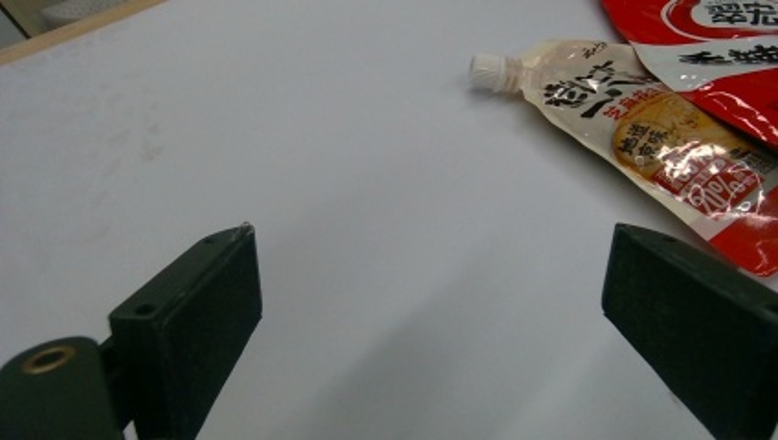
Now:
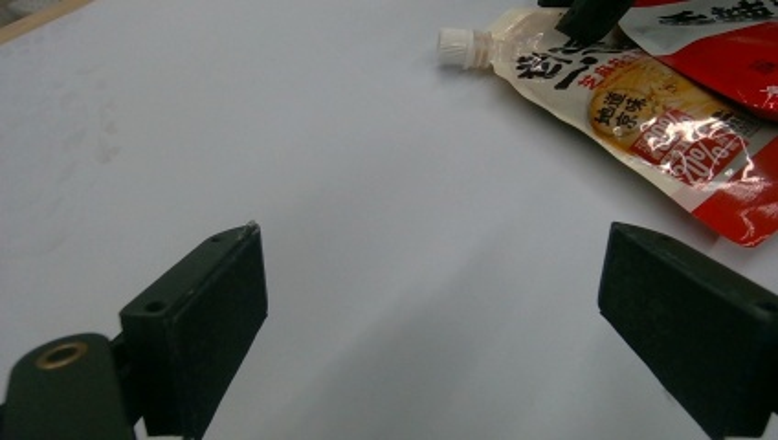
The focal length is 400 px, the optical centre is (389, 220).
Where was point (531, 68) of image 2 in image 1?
[557, 96]
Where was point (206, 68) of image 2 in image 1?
[246, 78]
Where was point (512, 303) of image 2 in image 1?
[536, 316]
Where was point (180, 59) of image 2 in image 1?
[221, 68]
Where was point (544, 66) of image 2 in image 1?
[570, 95]
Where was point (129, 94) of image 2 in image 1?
[172, 98]
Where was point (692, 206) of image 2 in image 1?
[709, 235]
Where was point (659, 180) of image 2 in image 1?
[678, 209]
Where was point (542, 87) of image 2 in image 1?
[568, 114]
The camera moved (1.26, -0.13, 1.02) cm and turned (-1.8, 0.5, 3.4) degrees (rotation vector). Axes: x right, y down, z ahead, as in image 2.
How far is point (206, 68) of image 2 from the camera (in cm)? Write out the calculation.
Same point in image 1: (246, 78)
Lens distortion: small
Without the rotation = (246, 78) rotated by (1.8, -0.5, -3.4) degrees = (232, 72)
Disparity in x = 232 - 206 = 26 px
Pixels from centre = 232 - 389 = -157 px
Depth = (focal length * move right - pixels from centre * move ahead) / disparity = (400 * 1.26 - (-157) * 1.02) / 26 = (504 - (-160.14)) / 26 = 664.14 / 26 = 25.5 cm
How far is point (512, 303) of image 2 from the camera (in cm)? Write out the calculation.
Same point in image 1: (536, 316)
Lens distortion: small
Without the rotation = (536, 316) rotated by (1.8, -0.5, -3.4) degrees = (536, 294)
Disparity in x = 536 - 512 = 24 px
Pixels from centre = 536 - 389 = 147 px
Depth = (focal length * move right - pixels from centre * move ahead) / disparity = (400 * 1.26 - 147 * 1.02) / 24 = (504 - 149.94) / 24 = 354.06 / 24 = 14.8 cm
